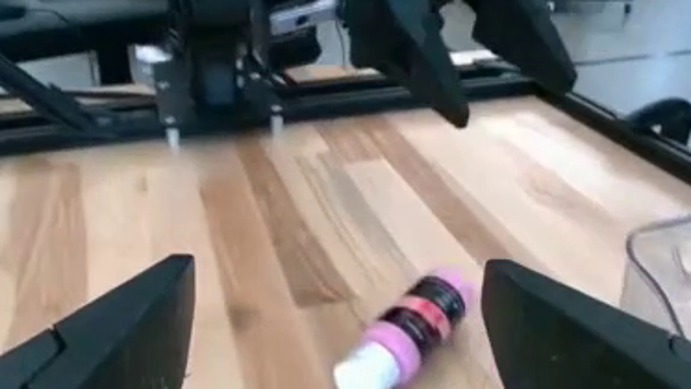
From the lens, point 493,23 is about 11.7 in away.
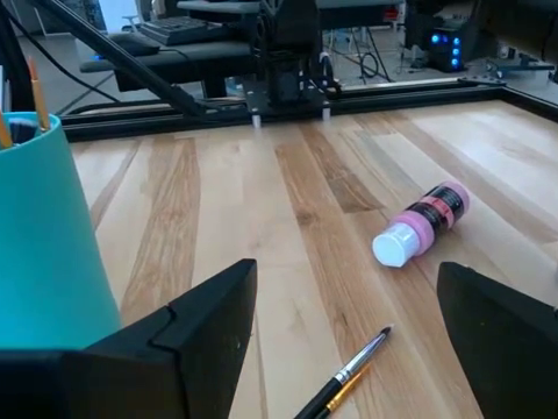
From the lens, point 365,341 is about 8.6 in away.
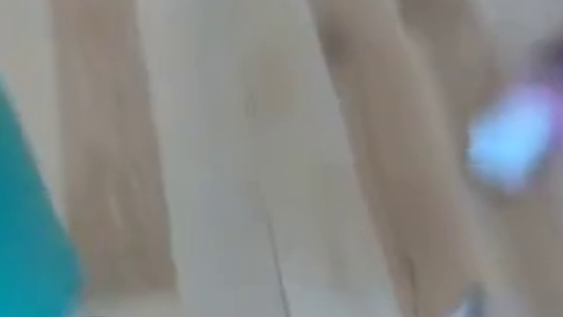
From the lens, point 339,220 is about 11.2 in away.
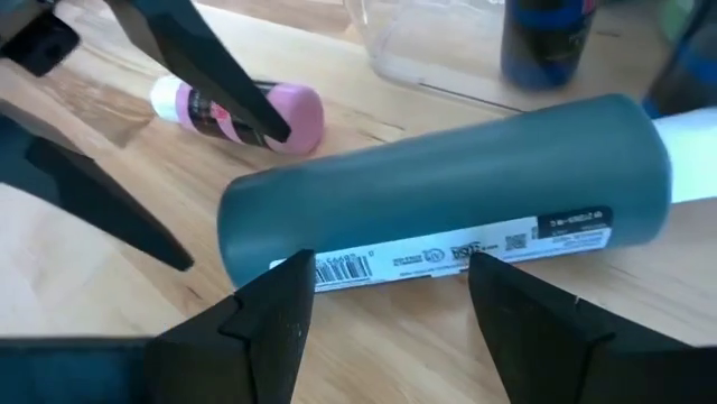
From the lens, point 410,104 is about 7.4 in away.
